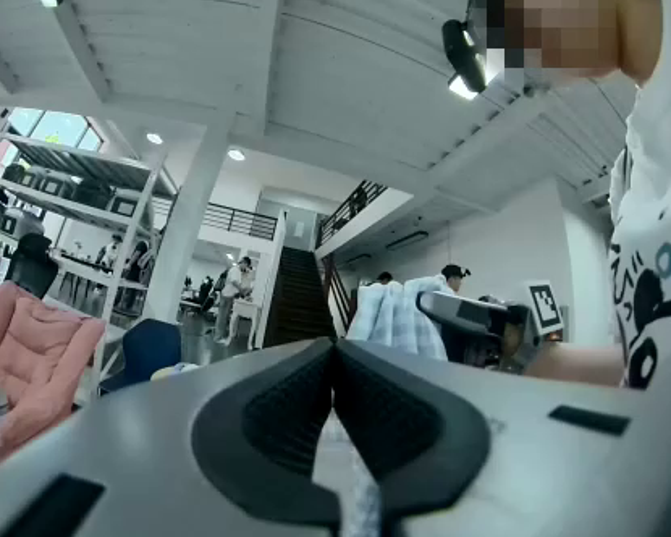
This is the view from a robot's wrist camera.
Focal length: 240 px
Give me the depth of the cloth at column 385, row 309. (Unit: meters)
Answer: 0.275
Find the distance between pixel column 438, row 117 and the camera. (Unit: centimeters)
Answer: 188.7
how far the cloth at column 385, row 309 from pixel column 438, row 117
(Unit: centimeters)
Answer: 233.9
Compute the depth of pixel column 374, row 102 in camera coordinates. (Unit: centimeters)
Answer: 185.1
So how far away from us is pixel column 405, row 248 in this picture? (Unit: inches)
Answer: 205.7
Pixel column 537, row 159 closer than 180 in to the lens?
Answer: yes
